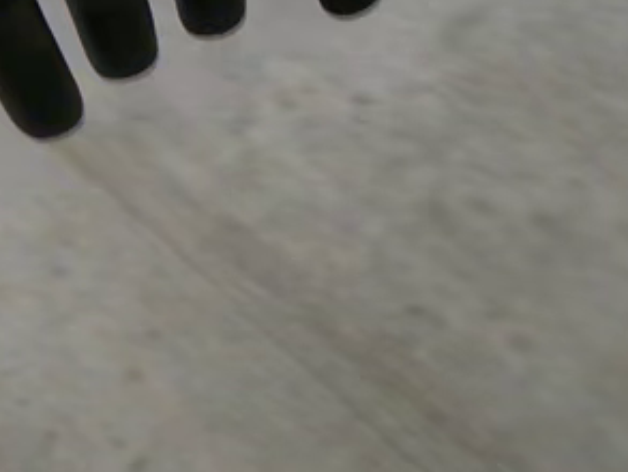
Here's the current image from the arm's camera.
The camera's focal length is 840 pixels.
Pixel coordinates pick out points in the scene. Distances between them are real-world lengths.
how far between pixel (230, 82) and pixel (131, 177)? approx. 11.4 centimeters
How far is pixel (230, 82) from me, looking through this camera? approx. 69.0 centimeters
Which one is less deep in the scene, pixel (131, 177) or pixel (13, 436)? pixel (13, 436)
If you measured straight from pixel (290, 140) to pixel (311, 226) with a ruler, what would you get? approx. 7.7 centimeters
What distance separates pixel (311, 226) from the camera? approx. 63.4 centimeters
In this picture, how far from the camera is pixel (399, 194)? approx. 65.1 centimeters
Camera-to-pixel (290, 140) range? approx. 66.7 centimeters
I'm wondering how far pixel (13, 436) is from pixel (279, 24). approx. 38.7 centimeters
